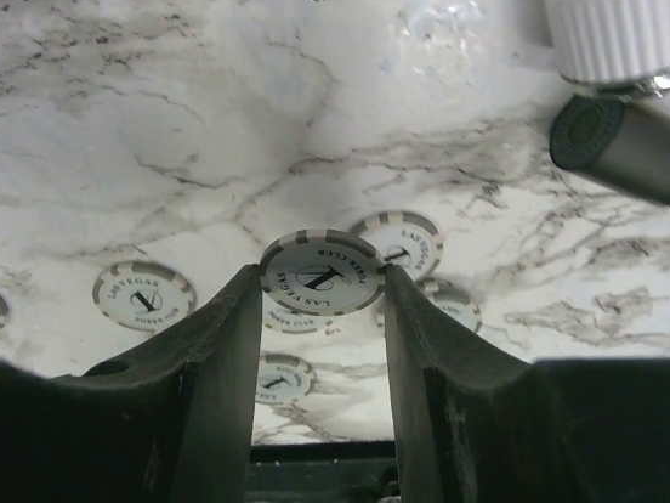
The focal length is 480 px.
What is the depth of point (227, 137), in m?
0.153
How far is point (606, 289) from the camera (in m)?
0.212
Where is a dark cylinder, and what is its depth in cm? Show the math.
Position in the image: (631, 150)
Endpoints: (618, 190), (648, 110)
Apparent size = √((648 - 618)² + (190 - 110)²) = 85 px
True size ≈ 2.4 cm
Distance from the camera = focal length · true size / apparent size = 480 · 2.4 / 85 = 13.6 cm
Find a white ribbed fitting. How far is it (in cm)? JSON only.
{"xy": [635, 29], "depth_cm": 10.3}
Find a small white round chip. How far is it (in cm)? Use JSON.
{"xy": [322, 272], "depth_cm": 14.8}
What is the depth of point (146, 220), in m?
0.171
